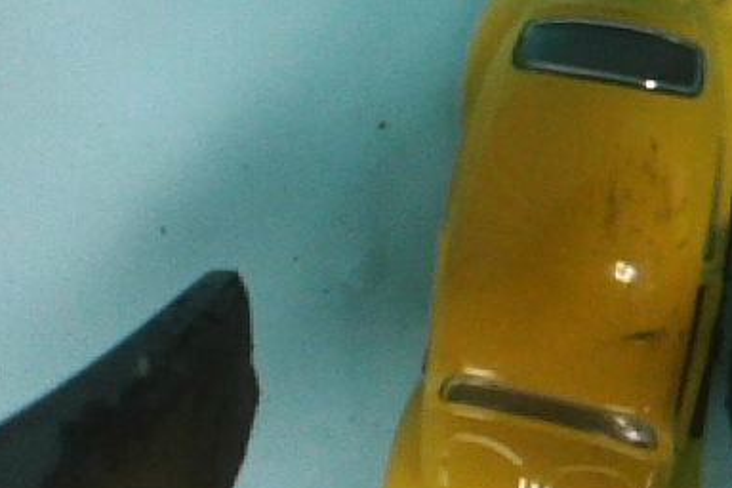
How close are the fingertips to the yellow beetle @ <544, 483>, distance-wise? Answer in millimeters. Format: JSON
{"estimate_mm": 16}
